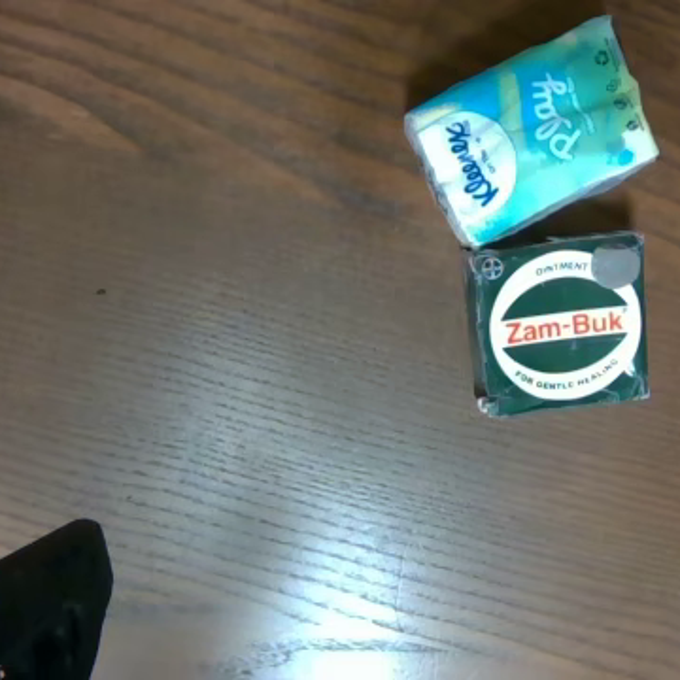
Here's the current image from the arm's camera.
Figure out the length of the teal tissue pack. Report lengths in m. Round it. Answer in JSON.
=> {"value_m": 0.08}
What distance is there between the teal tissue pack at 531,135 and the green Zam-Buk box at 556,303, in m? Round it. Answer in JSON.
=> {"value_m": 0.06}
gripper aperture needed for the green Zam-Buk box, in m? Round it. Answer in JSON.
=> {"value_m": 0.06}
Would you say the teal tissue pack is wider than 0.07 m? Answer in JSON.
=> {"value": false}
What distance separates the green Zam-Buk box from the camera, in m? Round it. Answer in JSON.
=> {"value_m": 0.22}
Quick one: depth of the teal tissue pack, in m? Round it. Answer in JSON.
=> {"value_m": 0.20}
